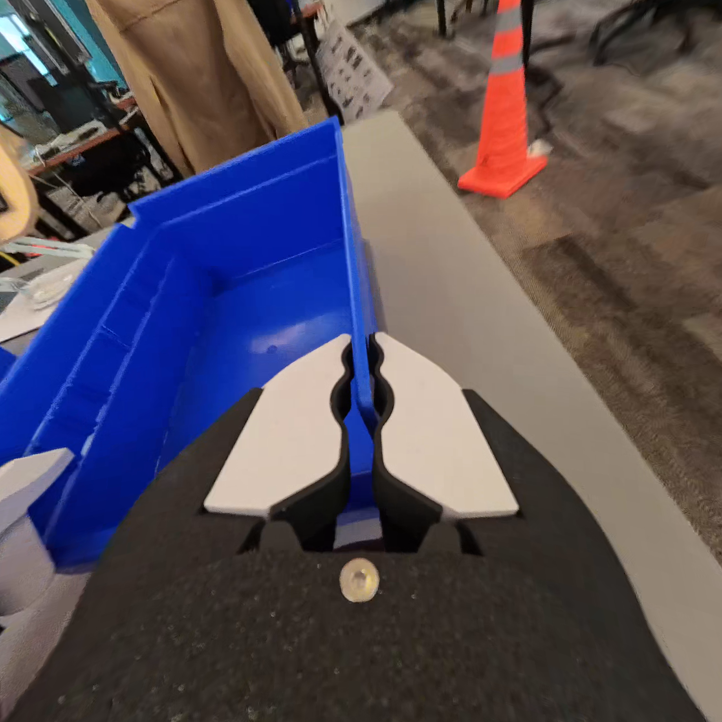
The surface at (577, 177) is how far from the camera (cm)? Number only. 138.8
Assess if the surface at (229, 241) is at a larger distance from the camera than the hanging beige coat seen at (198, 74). nope
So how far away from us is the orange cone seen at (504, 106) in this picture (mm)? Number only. 1280
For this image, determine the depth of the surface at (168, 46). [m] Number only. 1.176
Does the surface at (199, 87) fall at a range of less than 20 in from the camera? nope
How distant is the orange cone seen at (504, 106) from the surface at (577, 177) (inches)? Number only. 17.5
